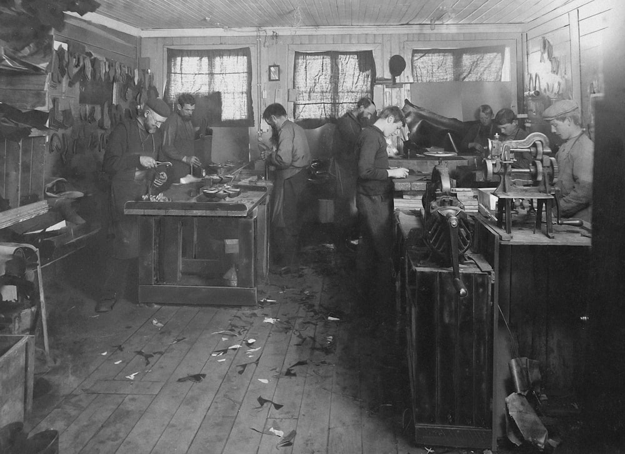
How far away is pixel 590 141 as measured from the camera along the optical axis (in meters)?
3.87

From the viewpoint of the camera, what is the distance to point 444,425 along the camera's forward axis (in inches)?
81.2

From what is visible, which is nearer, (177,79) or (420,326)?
(420,326)

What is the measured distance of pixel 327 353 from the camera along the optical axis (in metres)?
3.03

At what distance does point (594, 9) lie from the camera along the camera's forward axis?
4.22 metres

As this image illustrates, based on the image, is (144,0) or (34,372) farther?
(144,0)

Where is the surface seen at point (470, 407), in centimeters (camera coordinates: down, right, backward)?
(71, 62, -205)

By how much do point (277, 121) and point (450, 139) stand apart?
2.23 metres

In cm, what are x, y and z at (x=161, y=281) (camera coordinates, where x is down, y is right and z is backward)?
(40, -112, -387)

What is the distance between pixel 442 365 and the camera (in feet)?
6.70

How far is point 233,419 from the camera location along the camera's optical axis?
7.53 ft

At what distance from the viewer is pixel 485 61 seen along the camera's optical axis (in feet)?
20.6

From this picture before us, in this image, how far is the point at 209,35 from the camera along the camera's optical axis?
620 cm

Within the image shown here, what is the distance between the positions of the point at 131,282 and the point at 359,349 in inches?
86.0

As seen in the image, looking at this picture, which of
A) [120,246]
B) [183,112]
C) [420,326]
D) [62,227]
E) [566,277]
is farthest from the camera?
[183,112]

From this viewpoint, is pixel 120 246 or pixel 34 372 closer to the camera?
pixel 34 372

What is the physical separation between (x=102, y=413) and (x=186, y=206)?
1.66m

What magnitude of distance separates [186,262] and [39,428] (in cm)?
184

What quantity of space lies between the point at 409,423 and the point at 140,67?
4.85 metres

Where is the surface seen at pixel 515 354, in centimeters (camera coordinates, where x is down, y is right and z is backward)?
(61, 96, -247)

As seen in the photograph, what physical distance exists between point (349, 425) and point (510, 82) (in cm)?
519

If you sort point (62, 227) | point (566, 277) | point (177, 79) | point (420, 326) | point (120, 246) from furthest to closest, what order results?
point (177, 79) > point (120, 246) > point (62, 227) > point (566, 277) > point (420, 326)

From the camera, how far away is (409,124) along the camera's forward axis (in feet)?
20.6
